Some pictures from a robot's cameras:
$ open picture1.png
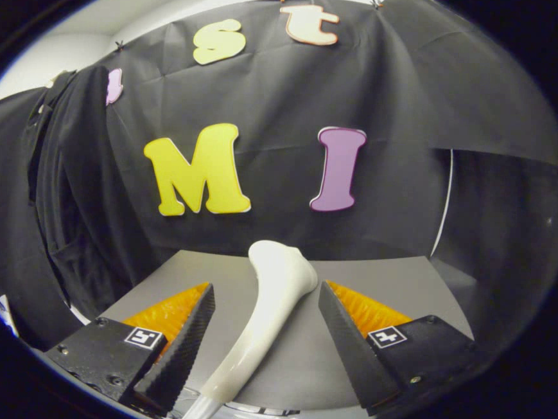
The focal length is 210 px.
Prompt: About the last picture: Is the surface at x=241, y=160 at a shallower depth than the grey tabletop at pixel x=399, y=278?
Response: No.

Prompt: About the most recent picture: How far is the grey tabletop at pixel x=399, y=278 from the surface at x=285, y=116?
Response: 52.7 cm.

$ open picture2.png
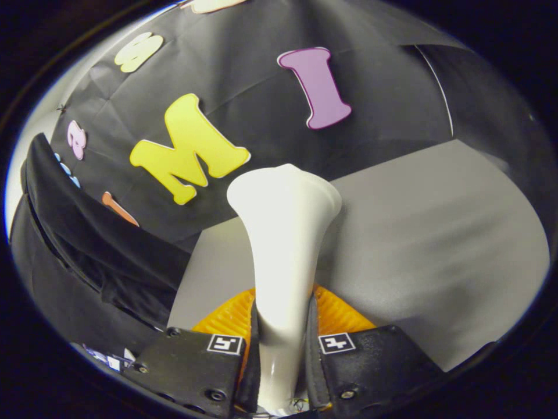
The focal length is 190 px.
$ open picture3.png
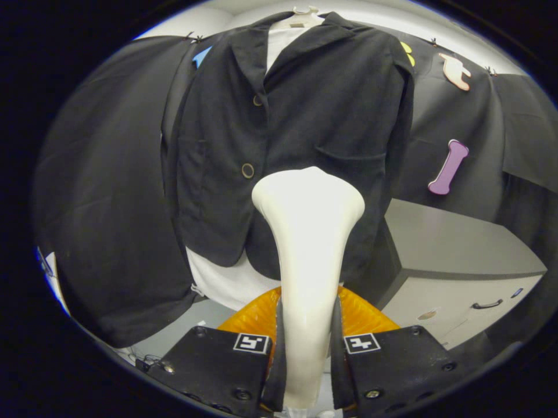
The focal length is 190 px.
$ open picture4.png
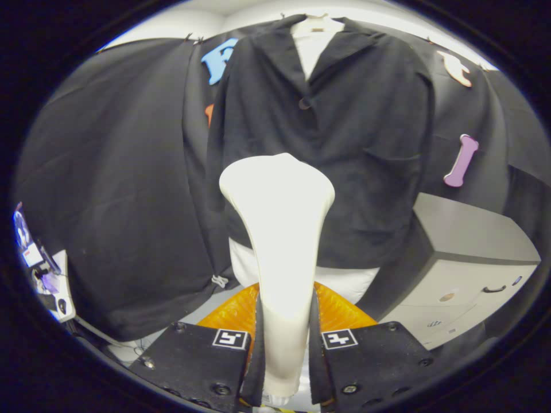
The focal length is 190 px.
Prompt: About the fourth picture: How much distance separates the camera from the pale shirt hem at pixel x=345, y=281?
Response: 32.7 cm.

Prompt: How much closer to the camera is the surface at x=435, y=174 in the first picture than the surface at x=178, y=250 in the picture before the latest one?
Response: 54.1 cm.

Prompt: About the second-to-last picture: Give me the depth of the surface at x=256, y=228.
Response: 29.7 cm.

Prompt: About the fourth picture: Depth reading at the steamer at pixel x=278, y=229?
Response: 12.5 cm.

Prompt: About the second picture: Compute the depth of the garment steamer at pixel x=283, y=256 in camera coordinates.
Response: 11.9 cm.

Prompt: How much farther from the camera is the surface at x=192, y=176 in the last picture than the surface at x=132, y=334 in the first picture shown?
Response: 87.4 cm.

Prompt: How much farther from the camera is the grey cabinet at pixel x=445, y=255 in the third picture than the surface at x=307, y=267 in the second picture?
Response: 7.3 cm.

